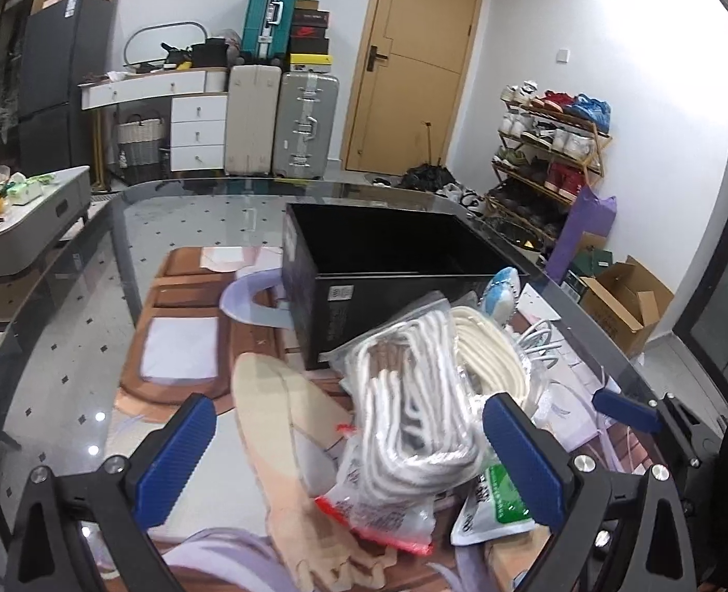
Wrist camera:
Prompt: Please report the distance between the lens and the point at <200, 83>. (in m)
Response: That's 1.35 meters.

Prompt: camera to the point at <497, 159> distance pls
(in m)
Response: Looks like 1.69 meters.

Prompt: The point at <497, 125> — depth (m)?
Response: It's roughly 2.00 meters from the lens.

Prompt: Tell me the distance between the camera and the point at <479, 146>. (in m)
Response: It's about 2.23 meters away.

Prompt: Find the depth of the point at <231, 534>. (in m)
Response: Roughly 0.11 meters.

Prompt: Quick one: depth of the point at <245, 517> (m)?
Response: About 0.12 meters from the camera.

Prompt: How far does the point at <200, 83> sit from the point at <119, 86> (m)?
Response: Roughly 0.53 meters.

